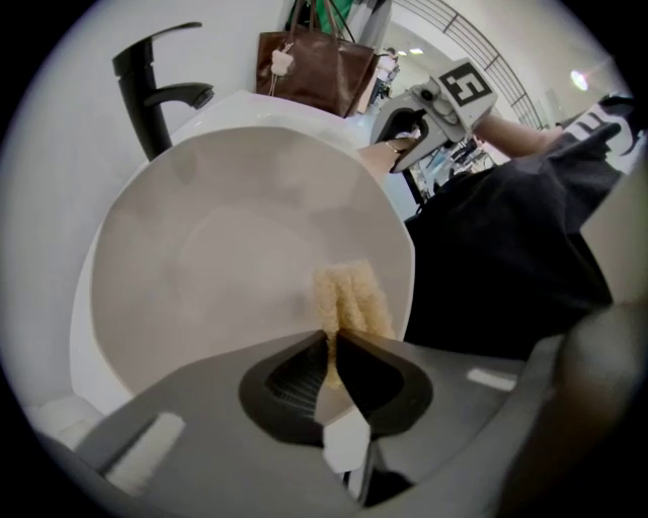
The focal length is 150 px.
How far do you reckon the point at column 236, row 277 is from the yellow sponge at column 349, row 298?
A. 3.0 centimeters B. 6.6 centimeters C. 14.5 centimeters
C. 14.5 centimeters
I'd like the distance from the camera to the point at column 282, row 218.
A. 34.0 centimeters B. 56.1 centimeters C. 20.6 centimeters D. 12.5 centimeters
C. 20.6 centimeters
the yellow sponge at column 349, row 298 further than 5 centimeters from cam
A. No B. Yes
B. Yes
